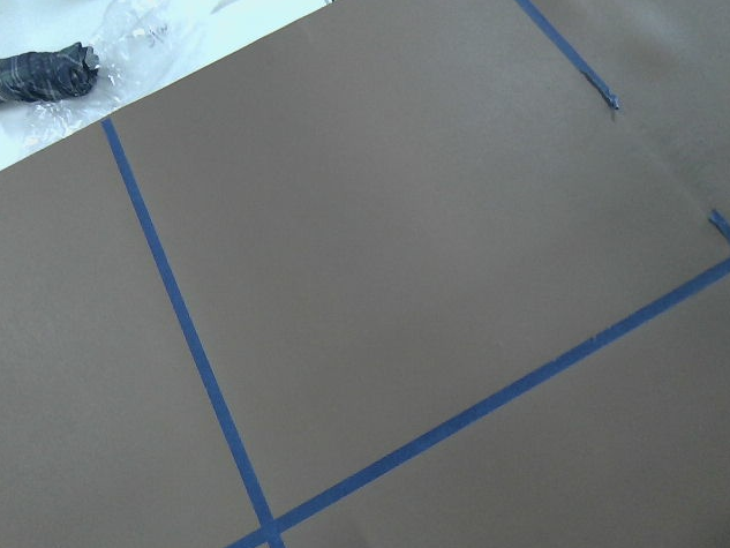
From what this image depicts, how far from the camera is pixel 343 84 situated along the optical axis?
0.492 meters

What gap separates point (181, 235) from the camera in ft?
1.496

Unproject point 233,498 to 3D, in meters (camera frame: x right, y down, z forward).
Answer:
(-0.093, 0.159, 0.379)

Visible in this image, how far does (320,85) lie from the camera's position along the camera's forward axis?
49.4 cm

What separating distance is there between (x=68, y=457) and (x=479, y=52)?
479 mm

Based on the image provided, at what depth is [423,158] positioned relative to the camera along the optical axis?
0.458 metres

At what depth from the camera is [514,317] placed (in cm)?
40.3

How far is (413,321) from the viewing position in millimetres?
411

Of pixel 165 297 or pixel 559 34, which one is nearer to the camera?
pixel 165 297

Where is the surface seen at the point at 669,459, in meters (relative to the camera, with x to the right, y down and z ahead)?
(0.205, 0.125, 0.360)

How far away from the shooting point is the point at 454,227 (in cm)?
43.3

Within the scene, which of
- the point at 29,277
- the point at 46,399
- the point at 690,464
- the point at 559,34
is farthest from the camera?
the point at 559,34

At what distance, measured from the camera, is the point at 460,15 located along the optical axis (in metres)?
0.506

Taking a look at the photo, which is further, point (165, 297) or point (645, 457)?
point (165, 297)

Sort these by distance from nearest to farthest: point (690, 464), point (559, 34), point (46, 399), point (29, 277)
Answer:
point (690, 464) < point (46, 399) < point (29, 277) < point (559, 34)

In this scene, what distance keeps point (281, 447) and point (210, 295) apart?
13.4cm

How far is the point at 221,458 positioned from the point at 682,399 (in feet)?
1.078

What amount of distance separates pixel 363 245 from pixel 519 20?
0.263 metres

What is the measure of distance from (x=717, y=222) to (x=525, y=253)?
149 mm

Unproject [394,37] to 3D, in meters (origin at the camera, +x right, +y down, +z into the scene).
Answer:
(0.028, -0.222, 0.505)

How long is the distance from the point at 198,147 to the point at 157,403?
226 millimetres

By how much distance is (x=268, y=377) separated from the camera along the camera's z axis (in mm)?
407

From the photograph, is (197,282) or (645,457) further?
(197,282)
